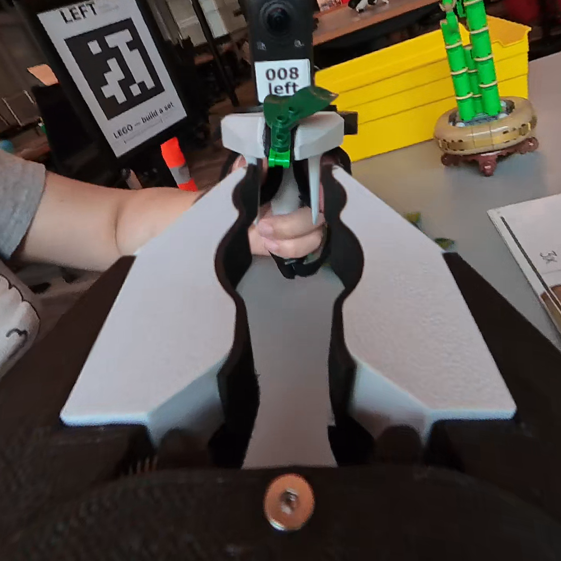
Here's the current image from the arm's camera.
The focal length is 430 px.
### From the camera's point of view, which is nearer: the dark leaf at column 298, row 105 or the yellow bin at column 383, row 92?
It's the dark leaf.

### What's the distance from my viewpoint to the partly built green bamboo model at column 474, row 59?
About 37.5 cm.

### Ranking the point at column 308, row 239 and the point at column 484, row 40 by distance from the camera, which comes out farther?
The point at column 484, row 40 is the farther one.

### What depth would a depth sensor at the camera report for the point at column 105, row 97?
75.6 cm from the camera.

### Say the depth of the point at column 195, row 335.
I'd say 7.9 cm.

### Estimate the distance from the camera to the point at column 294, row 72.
28.7 cm.

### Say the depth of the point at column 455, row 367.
Maybe 7.3 cm.

